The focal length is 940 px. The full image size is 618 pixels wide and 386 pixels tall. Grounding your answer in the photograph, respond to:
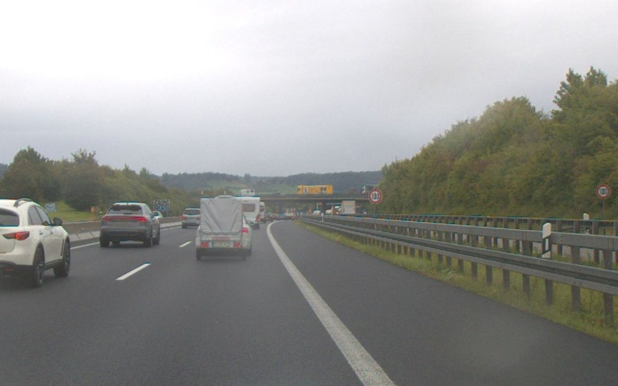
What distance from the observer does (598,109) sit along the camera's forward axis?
68.0 metres

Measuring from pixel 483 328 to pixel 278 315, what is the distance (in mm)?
2912

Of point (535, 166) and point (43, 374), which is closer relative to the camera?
point (43, 374)

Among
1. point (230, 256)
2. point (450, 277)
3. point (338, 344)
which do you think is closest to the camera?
point (338, 344)

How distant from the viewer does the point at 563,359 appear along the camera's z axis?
9.94 metres

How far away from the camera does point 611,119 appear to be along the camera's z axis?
66585mm

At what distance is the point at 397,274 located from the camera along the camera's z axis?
22.6 m

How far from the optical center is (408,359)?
968cm

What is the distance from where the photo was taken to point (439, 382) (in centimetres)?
844

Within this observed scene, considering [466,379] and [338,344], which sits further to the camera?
[338,344]

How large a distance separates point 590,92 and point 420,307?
67779 millimetres

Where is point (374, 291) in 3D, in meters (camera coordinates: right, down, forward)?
(1.23, 1.78, 17.71)

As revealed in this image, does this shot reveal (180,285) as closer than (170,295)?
No

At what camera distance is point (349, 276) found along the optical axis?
21.5 meters

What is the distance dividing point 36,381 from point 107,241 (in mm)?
28772

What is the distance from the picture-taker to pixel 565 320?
1338cm

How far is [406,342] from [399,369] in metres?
1.87

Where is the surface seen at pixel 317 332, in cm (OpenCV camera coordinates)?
(11, 167, 1178)

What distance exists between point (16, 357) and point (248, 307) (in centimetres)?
557

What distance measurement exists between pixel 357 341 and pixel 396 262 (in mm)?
16881

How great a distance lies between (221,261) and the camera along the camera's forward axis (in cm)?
2711

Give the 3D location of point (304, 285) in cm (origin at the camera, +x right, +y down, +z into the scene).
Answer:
(-9, 178, 1895)

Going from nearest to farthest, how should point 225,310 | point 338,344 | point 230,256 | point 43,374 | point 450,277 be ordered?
point 43,374, point 338,344, point 225,310, point 450,277, point 230,256
